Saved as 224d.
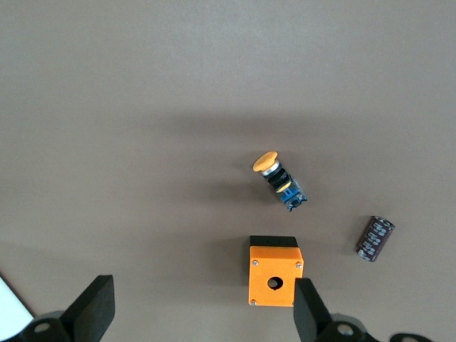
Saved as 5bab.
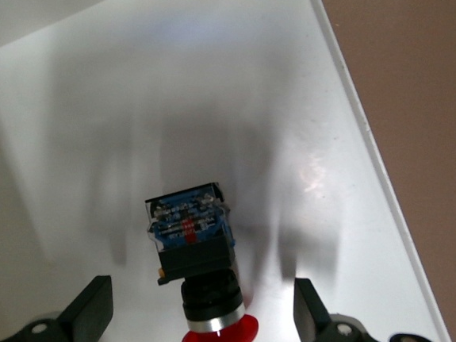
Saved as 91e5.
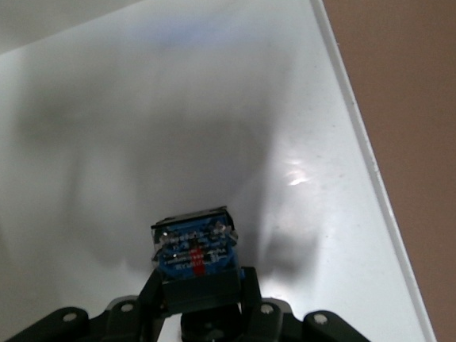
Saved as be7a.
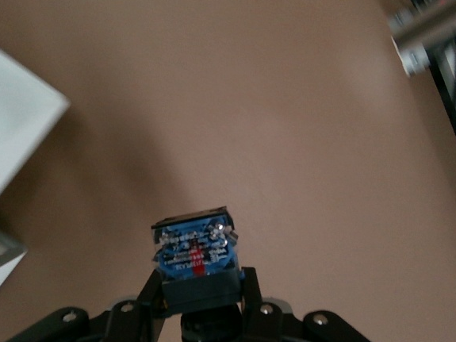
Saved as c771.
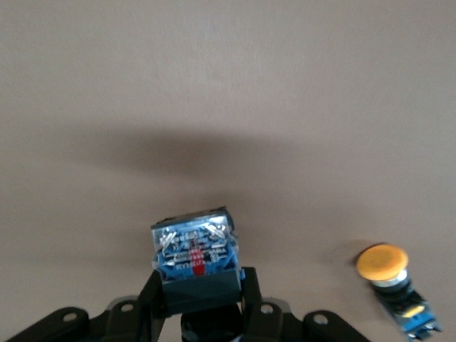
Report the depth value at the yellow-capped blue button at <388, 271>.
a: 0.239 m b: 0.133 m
a
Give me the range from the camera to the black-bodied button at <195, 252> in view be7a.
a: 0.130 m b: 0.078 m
a
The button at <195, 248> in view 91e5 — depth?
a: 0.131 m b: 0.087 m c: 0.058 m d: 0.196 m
a
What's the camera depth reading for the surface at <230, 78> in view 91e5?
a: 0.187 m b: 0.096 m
a
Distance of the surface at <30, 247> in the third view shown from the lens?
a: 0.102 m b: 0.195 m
b
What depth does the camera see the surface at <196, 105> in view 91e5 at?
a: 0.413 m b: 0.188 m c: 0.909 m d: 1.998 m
b
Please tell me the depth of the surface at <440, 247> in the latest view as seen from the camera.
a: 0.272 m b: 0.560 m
a
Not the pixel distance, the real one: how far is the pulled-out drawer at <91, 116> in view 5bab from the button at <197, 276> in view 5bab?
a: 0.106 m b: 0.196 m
a
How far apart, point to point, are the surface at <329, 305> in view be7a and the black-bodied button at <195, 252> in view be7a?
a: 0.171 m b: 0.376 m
b
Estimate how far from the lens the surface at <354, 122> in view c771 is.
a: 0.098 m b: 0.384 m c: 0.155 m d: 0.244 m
d
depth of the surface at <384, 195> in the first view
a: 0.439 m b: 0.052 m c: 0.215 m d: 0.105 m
a
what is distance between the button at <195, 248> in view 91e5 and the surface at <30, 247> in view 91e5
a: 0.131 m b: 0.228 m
a
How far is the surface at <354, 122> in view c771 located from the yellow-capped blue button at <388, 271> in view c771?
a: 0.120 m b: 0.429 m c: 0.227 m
a
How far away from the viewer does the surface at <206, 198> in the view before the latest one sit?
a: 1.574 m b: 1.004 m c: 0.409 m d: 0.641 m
c
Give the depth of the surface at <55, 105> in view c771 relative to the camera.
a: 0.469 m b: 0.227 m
b
